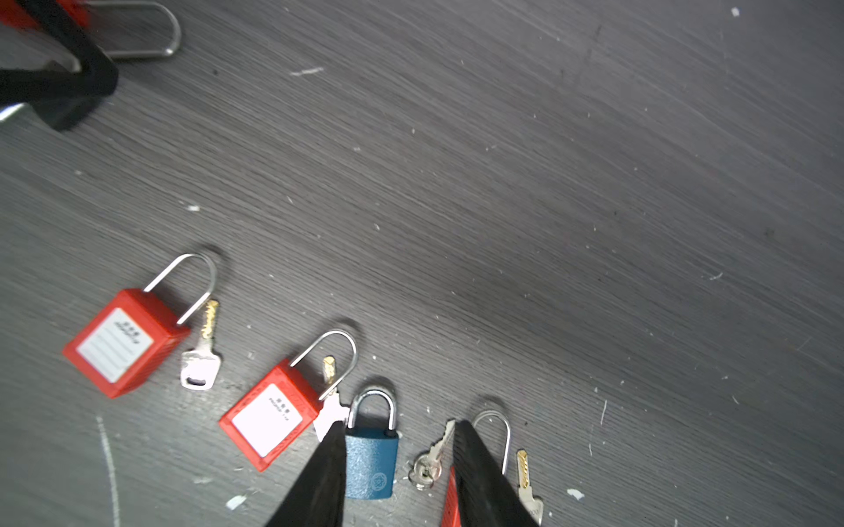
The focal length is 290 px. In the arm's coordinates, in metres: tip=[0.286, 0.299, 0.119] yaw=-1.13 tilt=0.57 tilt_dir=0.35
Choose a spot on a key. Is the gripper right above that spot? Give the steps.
Key: at (200, 363)
Where the gripper would land: (391, 362)
Error right in the image ≈ -0.122 m
Error up in the image ≈ 0.002 m
Image right, in the arm's axes = (cos(yaw), sin(yaw)) = (cos(-1.13), sin(-1.13)) = (0.427, -0.904)
Image up, in the arm's axes = (-sin(yaw), cos(yaw)) = (0.904, 0.427)
Move = error right × image right + error up × image up = -0.122 × (0.427, -0.904) + 0.002 × (0.904, 0.427) = (-0.050, 0.111) m
Goal = tip + move = (0.286, 0.299) + (-0.050, 0.111) = (0.236, 0.410) m
Length of the move = √((-0.050)² + 0.111²) = 0.122 m
Lined up (within 0.02 m)? 0.122 ≥ 0.02, so no
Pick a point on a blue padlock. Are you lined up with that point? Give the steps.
Blue padlock: at (370, 443)
Where the gripper would land: (391, 362)
Error right in the image ≈ -0.013 m
Error up in the image ≈ -0.044 m
Image right, in the arm's axes = (cos(yaw), sin(yaw)) = (cos(-1.13), sin(-1.13)) = (0.427, -0.904)
Image up, in the arm's axes = (-sin(yaw), cos(yaw)) = (0.904, 0.427)
Move = error right × image right + error up × image up = -0.013 × (0.427, -0.904) + (-0.044) × (0.904, 0.427) = (-0.045, -0.007) m
Goal = tip + move = (0.286, 0.299) + (-0.045, -0.007) = (0.241, 0.292) m
Length of the move = √((-0.045)² + (-0.007)²) = 0.046 m
Lined up (within 0.02 m)? 0.046 ≥ 0.02, so no
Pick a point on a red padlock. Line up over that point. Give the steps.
Red padlock: at (127, 341)
Where the gripper would land: (391, 362)
Error right in the image ≈ -0.151 m
Error up in the image ≈ 0.018 m
Image right, in the arm's axes = (cos(yaw), sin(yaw)) = (cos(-1.13), sin(-1.13)) = (0.427, -0.904)
Image up, in the arm's axes = (-sin(yaw), cos(yaw)) = (0.904, 0.427)
Move = error right × image right + error up × image up = -0.151 × (0.427, -0.904) + 0.018 × (0.904, 0.427) = (-0.048, 0.144) m
Goal = tip + move = (0.286, 0.299) + (-0.048, 0.144) = (0.238, 0.443) m
Length of the move = √((-0.048)² + 0.144²) = 0.152 m
Lined up already (within 0.02 m)? 0.152 ≥ 0.02, so no
